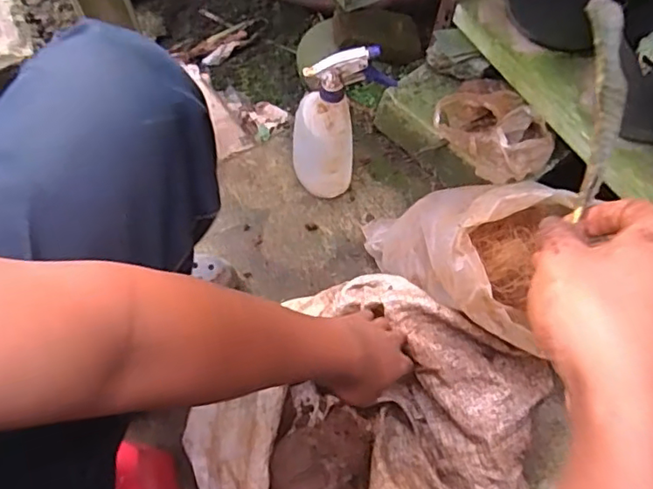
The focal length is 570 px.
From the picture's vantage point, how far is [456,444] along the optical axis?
64.0 cm

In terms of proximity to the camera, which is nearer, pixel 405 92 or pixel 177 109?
pixel 177 109

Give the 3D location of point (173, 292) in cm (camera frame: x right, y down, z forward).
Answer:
(-8.9, 2.8, 33.4)

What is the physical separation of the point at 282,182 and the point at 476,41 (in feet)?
1.188

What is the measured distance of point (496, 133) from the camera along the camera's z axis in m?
0.801

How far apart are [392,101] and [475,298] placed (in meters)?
0.411

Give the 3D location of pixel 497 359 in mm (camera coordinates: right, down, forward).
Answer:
(195, 131, 652)

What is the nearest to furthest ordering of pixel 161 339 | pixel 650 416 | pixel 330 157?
pixel 650 416
pixel 161 339
pixel 330 157

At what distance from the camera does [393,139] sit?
0.920 m

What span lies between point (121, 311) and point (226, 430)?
37.9 centimetres

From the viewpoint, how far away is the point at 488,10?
2.960ft

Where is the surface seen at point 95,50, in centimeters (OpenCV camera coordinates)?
(-15.1, -12.7, 37.4)

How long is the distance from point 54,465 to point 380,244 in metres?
0.494

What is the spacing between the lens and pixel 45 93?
36.0 centimetres

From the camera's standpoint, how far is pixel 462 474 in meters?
0.628

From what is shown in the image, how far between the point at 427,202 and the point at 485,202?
0.147 meters

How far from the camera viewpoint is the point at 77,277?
30.3 cm

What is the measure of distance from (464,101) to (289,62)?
0.414 metres

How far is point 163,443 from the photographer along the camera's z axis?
2.382 ft

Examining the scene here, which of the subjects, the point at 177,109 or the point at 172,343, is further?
the point at 177,109

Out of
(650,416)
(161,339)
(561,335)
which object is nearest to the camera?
(650,416)

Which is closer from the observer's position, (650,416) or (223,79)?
(650,416)

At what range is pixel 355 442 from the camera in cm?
65.9
